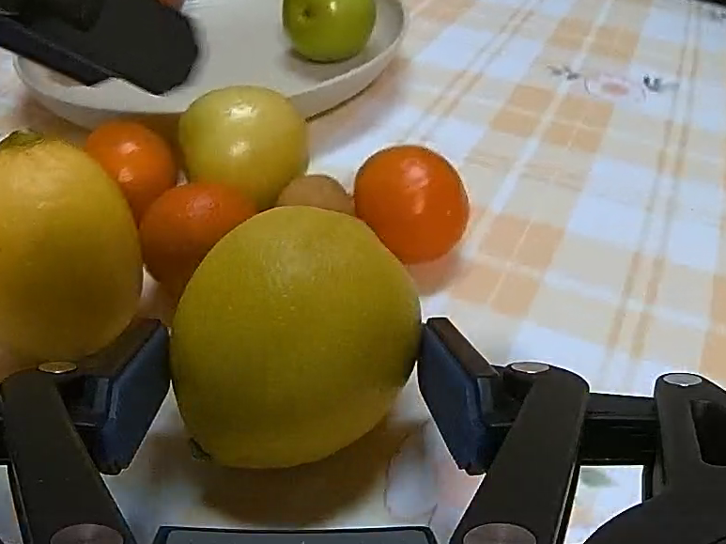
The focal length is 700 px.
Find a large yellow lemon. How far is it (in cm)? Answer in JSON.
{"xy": [298, 322], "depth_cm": 12.1}
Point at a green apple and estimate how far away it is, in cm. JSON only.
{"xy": [329, 8], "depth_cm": 31.9}
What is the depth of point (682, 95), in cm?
30.9
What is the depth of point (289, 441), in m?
0.12
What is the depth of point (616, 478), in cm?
14.4
